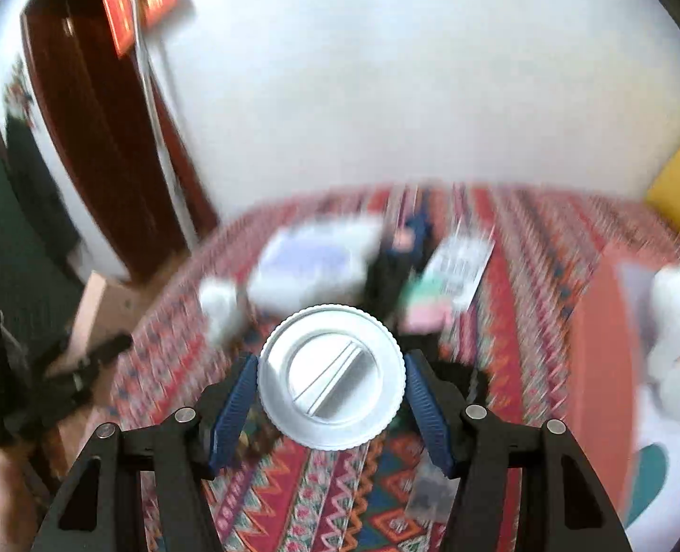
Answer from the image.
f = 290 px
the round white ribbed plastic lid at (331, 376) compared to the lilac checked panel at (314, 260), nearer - the round white ribbed plastic lid
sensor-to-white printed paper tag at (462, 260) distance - 16 inches
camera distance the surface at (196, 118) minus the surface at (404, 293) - 14 inches
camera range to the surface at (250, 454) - 10 inches
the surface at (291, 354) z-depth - 4 inches
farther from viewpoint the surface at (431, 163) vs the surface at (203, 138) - the surface at (203, 138)
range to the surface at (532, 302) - 13 inches
